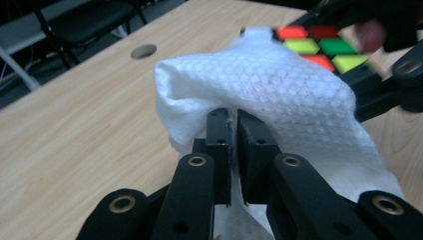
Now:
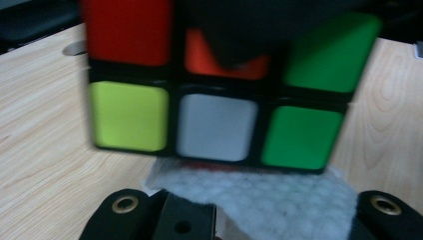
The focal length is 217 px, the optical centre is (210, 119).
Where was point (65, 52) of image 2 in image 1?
[132, 55]
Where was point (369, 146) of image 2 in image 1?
[397, 134]
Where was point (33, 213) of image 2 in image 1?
[140, 177]
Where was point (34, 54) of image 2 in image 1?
[109, 59]
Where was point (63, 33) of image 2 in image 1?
[127, 39]
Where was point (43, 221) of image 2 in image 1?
[148, 183]
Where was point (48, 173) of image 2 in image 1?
[143, 151]
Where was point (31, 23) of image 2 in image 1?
[86, 24]
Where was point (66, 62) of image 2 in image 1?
[136, 64]
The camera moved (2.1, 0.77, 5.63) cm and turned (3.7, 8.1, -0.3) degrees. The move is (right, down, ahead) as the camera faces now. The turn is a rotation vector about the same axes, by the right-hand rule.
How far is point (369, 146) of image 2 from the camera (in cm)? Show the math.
Match in image 1: (397, 134)
Lens distortion: small
With the camera's turn undone = (397, 134) rotated by (-3.7, -8.1, 0.3) degrees = (350, 147)
Disparity in x = 350 − 369 = -19 px
Pixels from centre = 350 − 210 = 140 px
Depth = (focal length × move right − pixels from centre × move ahead) / disparity = (217 × 2.1 − 140 × 5.63) / (-19) = (455.7 − 788.2) / (-19) = -332.5 / (-19) = 17.5 cm
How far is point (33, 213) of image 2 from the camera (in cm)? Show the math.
Match in image 1: (140, 177)
Lens distortion: small
With the camera's turn undone = (140, 177) rotated by (-3.7, -8.1, 0.3) degrees = (102, 196)
Disparity in x = 102 − 33 = 69 px
Pixels from centre = 102 − 210 = -108 px
Depth = (focal length × move right − pixels from centre × move ahead) / disparity = (217 × 2.1 − (-108) × 5.63) / 69 = (455.7 − (-608.04)) / 69 = 1063.74 / 69 = 15.4 cm
